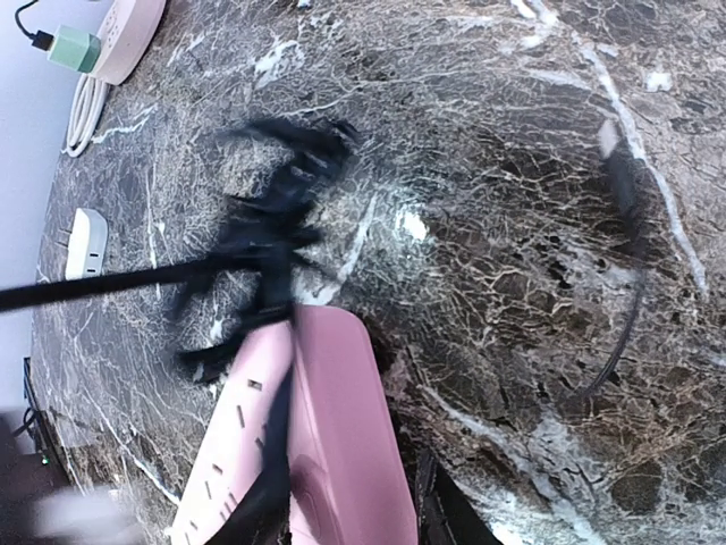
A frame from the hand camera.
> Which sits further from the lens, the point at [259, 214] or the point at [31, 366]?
Probably the point at [31, 366].
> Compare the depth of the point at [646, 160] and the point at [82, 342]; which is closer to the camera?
That would be the point at [646, 160].
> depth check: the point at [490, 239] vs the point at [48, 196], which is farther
The point at [48, 196] is further.
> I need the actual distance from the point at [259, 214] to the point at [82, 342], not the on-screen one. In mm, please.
Roughly 251 mm in a straight line.
